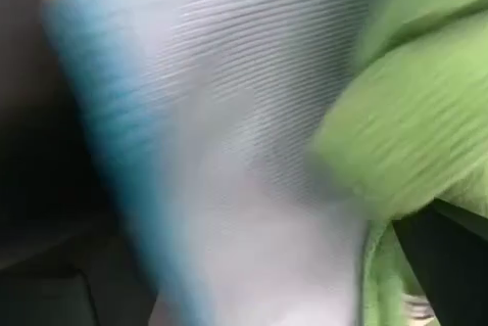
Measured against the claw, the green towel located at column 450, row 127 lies right.
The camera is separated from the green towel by 81 mm.
